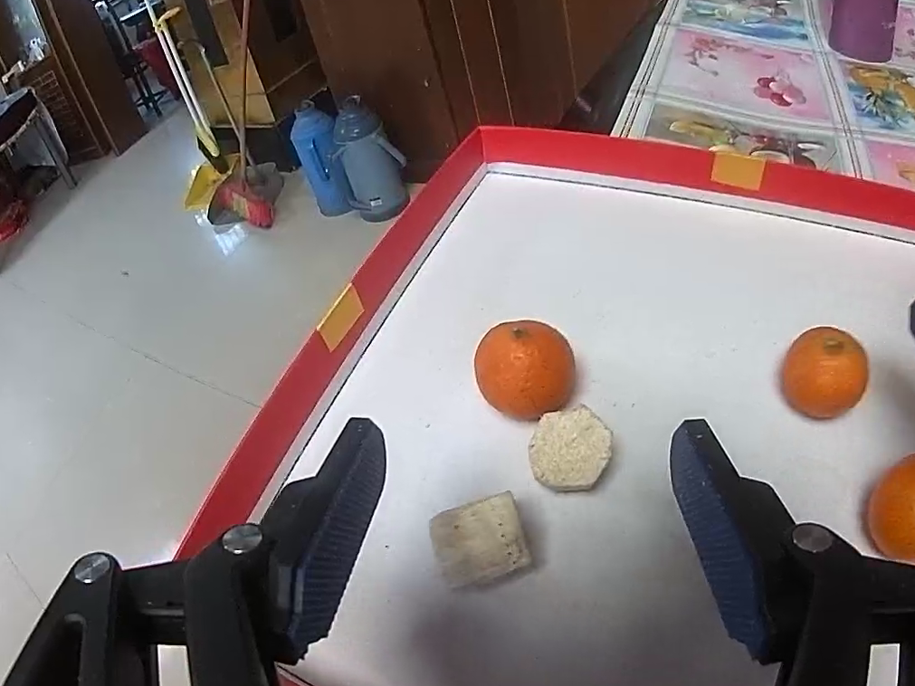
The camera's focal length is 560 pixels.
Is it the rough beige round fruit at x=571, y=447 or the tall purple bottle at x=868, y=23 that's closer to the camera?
the rough beige round fruit

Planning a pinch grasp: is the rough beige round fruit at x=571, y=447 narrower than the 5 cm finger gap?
yes

